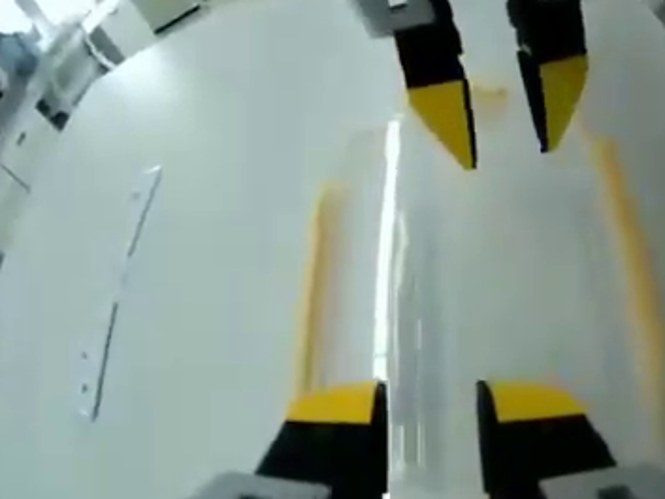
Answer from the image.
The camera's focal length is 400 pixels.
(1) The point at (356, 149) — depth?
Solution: around 12.3in
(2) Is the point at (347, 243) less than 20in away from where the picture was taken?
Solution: yes
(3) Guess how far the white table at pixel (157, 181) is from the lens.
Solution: around 17.1in
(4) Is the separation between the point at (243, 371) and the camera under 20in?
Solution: yes
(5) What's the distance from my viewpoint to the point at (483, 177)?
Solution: around 9.8in
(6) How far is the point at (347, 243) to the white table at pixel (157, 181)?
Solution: around 11.1in
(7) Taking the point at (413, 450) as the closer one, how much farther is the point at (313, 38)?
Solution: around 9.6in
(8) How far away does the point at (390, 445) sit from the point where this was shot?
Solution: around 7.9in
